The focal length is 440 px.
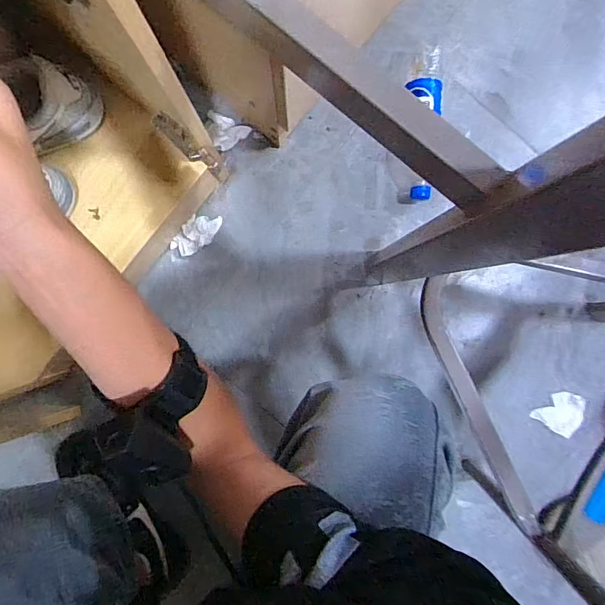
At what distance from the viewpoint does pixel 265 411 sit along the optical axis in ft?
2.247

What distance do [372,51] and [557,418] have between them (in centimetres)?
64.8

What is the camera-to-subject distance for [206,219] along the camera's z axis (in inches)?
26.82

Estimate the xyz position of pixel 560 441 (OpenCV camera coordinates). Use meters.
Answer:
(0.405, 0.218, 0.687)

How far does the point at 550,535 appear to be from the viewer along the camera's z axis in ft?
1.443

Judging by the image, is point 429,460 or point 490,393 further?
point 490,393

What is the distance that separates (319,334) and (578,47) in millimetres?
599

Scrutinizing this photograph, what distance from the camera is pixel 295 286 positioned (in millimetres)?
694

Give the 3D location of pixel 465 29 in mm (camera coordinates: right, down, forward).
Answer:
(258, -433, 694)

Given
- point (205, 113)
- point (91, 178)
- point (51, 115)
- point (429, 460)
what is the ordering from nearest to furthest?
point (429, 460) → point (51, 115) → point (91, 178) → point (205, 113)

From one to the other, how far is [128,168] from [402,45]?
0.455 metres

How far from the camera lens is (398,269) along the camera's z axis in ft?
2.205

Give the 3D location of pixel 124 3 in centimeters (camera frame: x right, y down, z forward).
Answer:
(-11.6, -19.6, 28.7)

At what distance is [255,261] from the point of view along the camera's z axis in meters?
0.692

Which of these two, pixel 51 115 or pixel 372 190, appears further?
pixel 372 190

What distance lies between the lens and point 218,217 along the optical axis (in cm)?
68.6

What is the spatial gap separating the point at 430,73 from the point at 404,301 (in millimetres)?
341

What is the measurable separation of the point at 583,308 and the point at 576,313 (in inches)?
0.53

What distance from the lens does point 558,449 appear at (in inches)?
27.20

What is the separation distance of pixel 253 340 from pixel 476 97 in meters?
0.516

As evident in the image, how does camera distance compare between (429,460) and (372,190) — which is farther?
(372,190)

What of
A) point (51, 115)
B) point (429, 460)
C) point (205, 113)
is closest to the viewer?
point (429, 460)

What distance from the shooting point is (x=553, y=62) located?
694 mm
